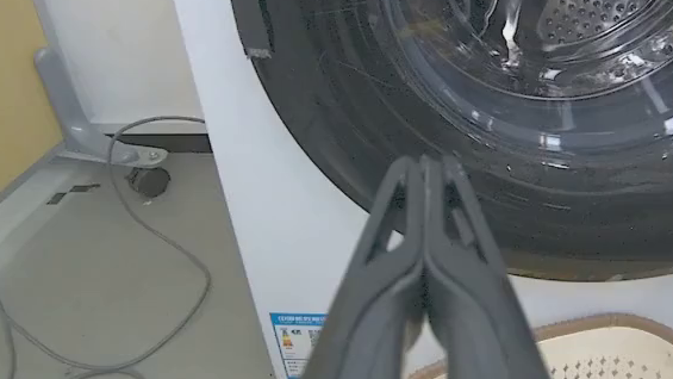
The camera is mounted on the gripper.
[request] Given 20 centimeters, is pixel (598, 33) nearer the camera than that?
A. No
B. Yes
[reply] A
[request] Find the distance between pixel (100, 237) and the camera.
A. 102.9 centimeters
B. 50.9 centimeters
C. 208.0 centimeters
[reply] A
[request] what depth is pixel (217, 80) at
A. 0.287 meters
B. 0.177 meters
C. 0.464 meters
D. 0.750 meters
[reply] C
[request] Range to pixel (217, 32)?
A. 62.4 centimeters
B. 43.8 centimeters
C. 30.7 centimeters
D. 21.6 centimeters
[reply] B
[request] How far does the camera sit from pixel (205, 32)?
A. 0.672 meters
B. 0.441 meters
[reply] B
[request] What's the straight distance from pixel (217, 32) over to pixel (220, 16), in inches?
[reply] 0.5 inches
